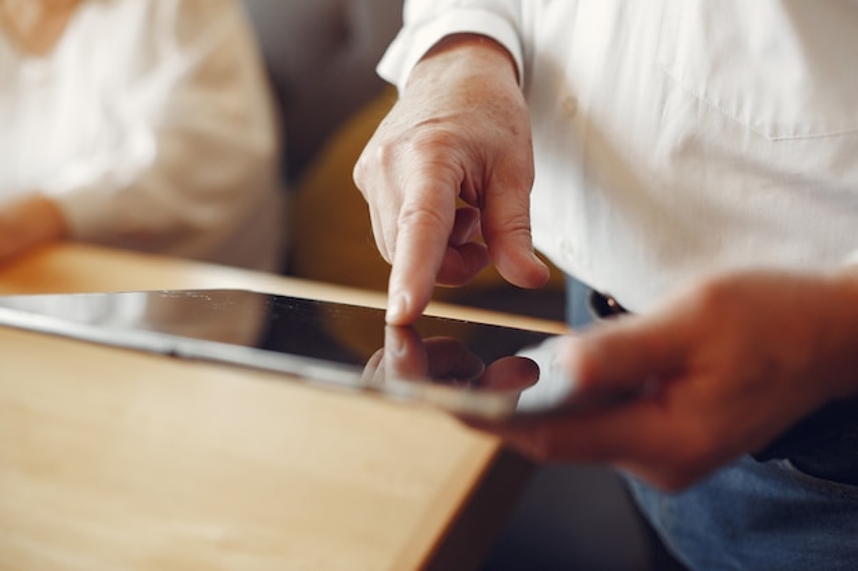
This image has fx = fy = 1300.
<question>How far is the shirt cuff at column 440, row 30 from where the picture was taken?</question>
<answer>roughly 81.7 centimetres</answer>
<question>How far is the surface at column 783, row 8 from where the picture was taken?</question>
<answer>roughly 69.6 centimetres</answer>
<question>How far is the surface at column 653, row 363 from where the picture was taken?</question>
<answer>roughly 54.5 centimetres</answer>
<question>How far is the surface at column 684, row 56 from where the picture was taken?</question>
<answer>roughly 73.2 centimetres</answer>
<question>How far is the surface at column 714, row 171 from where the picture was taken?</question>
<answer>roughly 73.3 centimetres</answer>
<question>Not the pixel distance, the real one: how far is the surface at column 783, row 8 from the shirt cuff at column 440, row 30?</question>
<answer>roughly 21.9 centimetres</answer>
